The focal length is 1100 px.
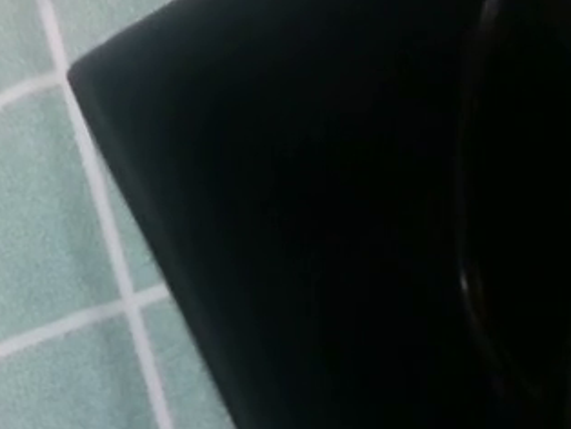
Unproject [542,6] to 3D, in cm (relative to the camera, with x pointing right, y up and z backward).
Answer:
(3.6, 2.9, -16.2)

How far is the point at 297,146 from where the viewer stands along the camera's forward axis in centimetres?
16.9

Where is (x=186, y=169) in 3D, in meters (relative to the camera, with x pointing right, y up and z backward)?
(-0.015, 0.007, -0.173)

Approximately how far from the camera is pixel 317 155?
168 mm

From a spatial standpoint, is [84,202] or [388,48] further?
[84,202]

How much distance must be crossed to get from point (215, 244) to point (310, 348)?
22 mm

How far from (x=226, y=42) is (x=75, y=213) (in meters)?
0.06

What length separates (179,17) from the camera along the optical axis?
17.5 centimetres

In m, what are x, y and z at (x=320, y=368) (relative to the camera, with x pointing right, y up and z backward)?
(0.005, -0.023, -0.165)

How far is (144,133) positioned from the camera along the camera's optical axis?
17.5 centimetres

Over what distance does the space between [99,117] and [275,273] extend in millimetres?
39

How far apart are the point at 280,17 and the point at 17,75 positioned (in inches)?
2.82

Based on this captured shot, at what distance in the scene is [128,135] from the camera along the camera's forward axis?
0.18 meters

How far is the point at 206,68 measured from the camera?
173mm

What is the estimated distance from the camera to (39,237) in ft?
0.70

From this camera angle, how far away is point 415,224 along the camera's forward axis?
16.4 cm

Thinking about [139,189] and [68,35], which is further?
[68,35]

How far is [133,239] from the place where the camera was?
0.21 meters

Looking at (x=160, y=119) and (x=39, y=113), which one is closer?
(x=160, y=119)

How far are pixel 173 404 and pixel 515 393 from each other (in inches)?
2.72
